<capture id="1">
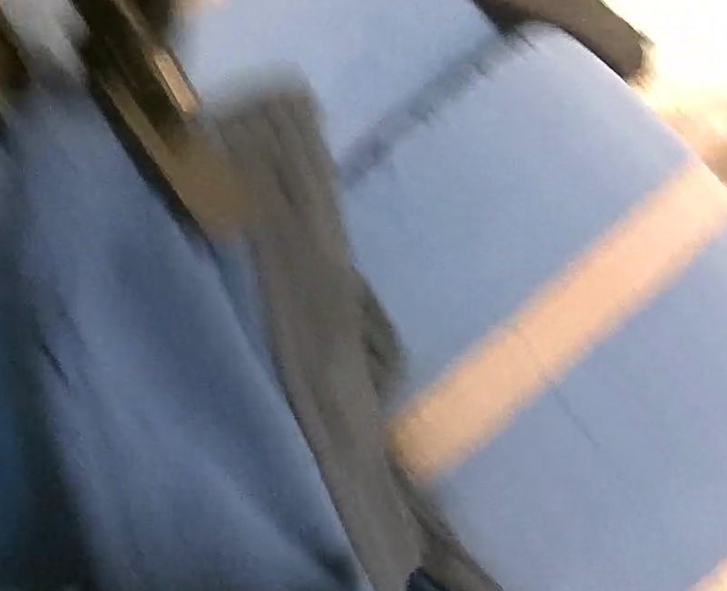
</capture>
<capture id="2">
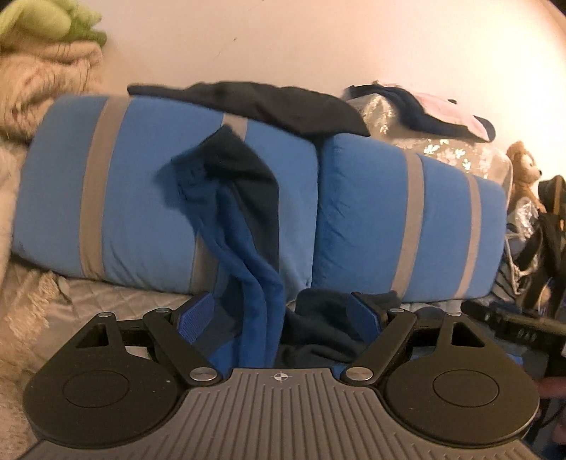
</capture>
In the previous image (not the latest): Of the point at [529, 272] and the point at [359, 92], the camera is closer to the point at [529, 272].
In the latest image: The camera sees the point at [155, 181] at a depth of 343 millimeters.
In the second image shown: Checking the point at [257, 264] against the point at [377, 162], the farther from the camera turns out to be the point at [377, 162].
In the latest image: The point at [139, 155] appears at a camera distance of 331 millimeters.
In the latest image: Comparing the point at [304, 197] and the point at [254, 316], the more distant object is the point at [304, 197].
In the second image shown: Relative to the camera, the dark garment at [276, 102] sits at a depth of 448 millimeters.
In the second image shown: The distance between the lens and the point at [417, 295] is 488 millimeters.
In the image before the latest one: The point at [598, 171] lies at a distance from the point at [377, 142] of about 166 millimeters.
